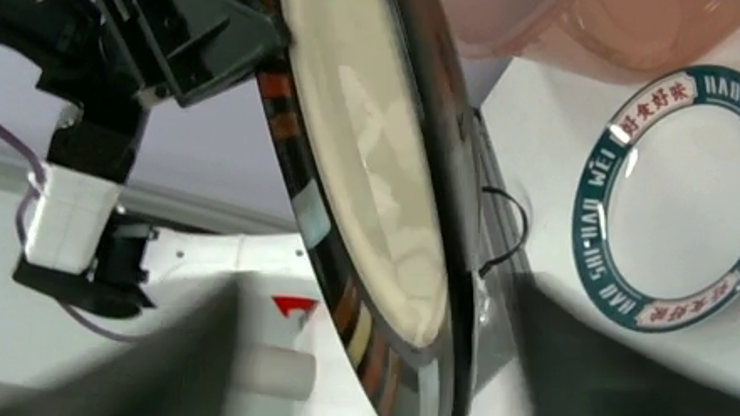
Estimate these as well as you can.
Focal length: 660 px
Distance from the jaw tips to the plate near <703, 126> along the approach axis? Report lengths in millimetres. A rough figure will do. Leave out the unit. 263
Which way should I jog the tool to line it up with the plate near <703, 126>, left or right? right
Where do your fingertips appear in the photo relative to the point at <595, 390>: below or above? above
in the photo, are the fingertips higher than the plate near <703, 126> no
